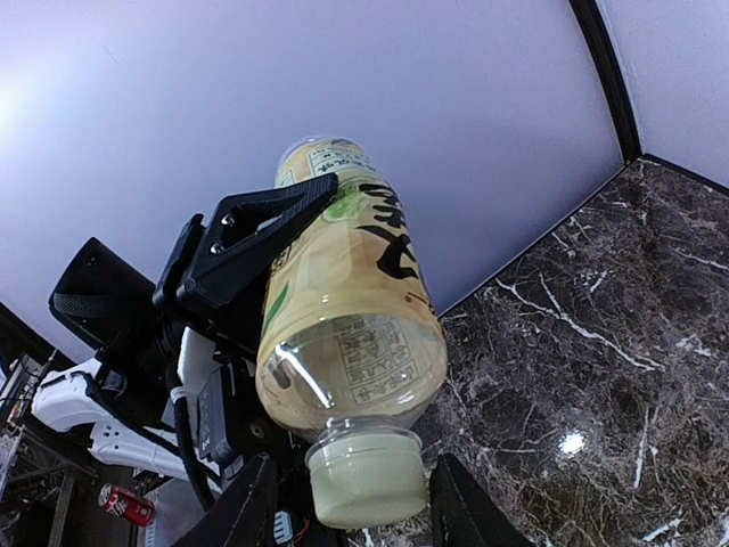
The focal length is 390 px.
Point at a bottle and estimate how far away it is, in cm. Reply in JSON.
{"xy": [353, 359], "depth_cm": 11.0}
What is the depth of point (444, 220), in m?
0.562
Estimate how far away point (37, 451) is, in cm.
223.4
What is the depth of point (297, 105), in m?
0.439
